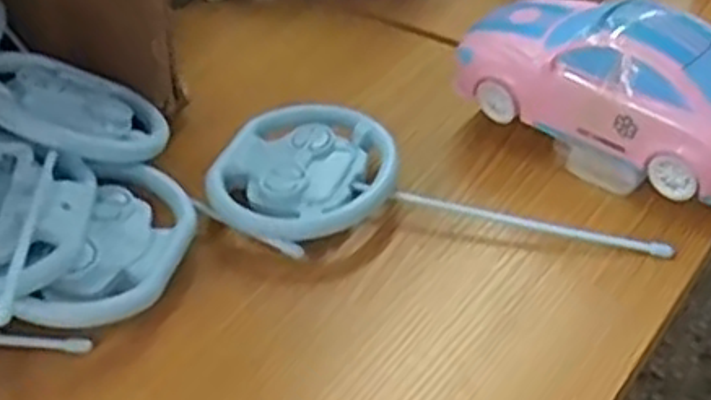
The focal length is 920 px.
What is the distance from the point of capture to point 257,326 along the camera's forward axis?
466 mm

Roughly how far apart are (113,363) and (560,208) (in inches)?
10.02

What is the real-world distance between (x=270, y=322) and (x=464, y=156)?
0.530ft

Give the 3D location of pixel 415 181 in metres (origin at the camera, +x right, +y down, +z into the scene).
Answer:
(0.038, -0.012, 0.572)

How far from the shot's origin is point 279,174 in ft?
1.66

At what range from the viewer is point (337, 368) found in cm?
44.9

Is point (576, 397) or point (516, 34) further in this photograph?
point (516, 34)

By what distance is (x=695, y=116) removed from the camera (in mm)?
436

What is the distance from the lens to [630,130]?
0.46 metres

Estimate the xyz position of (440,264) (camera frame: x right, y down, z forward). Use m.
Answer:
(0.046, 0.034, 0.490)

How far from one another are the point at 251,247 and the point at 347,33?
21.0cm

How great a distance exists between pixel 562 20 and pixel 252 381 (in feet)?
0.80

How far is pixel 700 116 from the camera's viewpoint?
1.424 feet

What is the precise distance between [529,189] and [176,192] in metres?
0.20

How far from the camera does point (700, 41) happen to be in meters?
0.45

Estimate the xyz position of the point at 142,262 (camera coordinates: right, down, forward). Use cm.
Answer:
(-10.4, 3.1, 47.4)

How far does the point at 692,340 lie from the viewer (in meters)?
1.29

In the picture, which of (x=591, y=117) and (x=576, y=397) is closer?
(x=576, y=397)

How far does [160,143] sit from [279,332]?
5.39 inches

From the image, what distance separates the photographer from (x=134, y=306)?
46.6 cm
